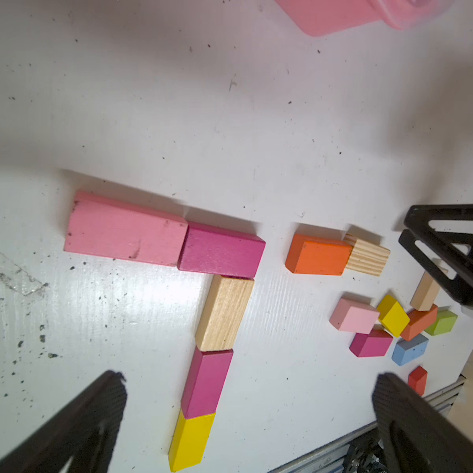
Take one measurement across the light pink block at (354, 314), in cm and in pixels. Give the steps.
True size: about 3.3 cm
Edge pixels: (351, 331), (358, 302)
Apparent size = sqrt((358 - 351)^2 + (331 - 302)^2) = 30 px
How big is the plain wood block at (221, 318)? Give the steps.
True size: about 6.0 cm
Edge pixels: (211, 351), (234, 277)
Apparent size = sqrt((234 - 211)^2 + (351 - 277)^2) = 77 px
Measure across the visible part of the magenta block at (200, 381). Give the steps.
True size: about 3.1 cm
Edge pixels: (187, 378), (222, 388)
Apparent size = sqrt((222 - 187)^2 + (388 - 378)^2) = 36 px
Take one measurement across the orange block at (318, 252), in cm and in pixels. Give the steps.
True size: about 3.1 cm
Edge pixels: (315, 274), (321, 238)
Apparent size = sqrt((321 - 315)^2 + (274 - 238)^2) = 36 px
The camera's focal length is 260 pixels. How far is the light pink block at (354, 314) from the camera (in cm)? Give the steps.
Distance = focal length * true size / apparent size = 260 * 3.3 / 30 = 28.6 cm
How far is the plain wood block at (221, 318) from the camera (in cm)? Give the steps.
Distance = focal length * true size / apparent size = 260 * 6.0 / 77 = 20.3 cm
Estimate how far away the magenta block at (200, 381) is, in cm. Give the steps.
Distance = focal length * true size / apparent size = 260 * 3.1 / 36 = 22.4 cm
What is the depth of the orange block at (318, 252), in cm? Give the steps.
Distance = focal length * true size / apparent size = 260 * 3.1 / 36 = 22.4 cm
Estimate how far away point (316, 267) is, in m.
0.232
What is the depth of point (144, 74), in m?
0.140
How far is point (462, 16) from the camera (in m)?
0.233
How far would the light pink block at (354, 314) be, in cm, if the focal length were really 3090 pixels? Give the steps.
Distance = focal length * true size / apparent size = 3090 * 3.3 / 30 = 339.9 cm
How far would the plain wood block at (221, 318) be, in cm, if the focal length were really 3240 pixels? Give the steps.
Distance = focal length * true size / apparent size = 3240 * 6.0 / 77 = 252.5 cm
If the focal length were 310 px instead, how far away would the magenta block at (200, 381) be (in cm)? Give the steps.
Distance = focal length * true size / apparent size = 310 * 3.1 / 36 = 26.7 cm
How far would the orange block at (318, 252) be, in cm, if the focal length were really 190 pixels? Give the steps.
Distance = focal length * true size / apparent size = 190 * 3.1 / 36 = 16.4 cm
